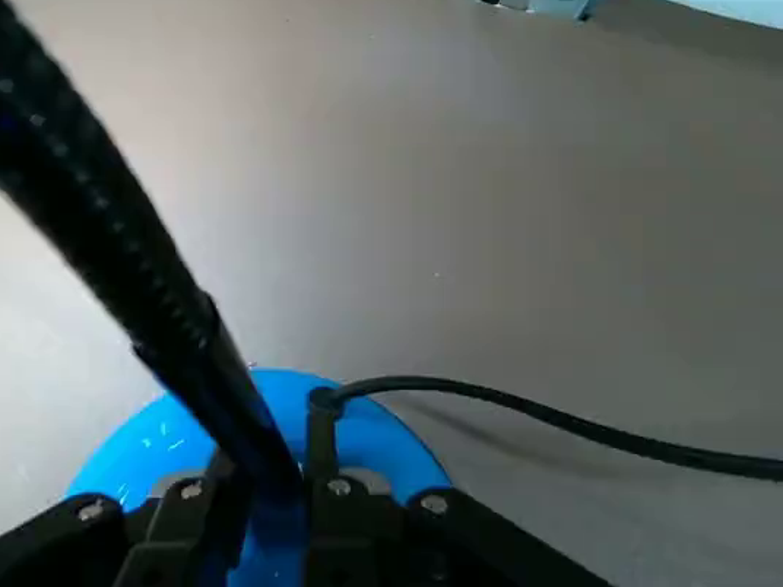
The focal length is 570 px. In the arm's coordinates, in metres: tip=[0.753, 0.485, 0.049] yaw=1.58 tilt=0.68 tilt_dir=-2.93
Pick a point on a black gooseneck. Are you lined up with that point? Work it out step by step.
Black gooseneck: pixel (38, 165)
Going straight down, the gripper lands at: (286, 438)
Error right in the image ≈ 0.007 m (measured parallel to the ground, though from here the point appears left of the landing spot)
Error up in the image ≈ -0.005 m (measured parallel to the ground, though from here the point appears above the landing spot)
Image right, in the arm's axes = (cos(yaw), sin(yaw)) = (cos(1.58), sin(1.58)) = (-0.009, 1.000)
Image up, in the arm's axes = (-sin(yaw), cos(yaw)) = (-1.000, -0.009)
Move = error right · image right + error up · image up = 0.007 · (-0.009, 1.000) + (-0.005) · (-1.000, -0.009) = (0.005, 0.007) m
Target = tip + move = (0.753, 0.485) + (0.005, 0.007) = (0.758, 0.492) m
Length of the move = √(0.005² + 0.007²) = 0.009 m
Lined up (within 0.02 m)? 0.009 < 0.02, so yes
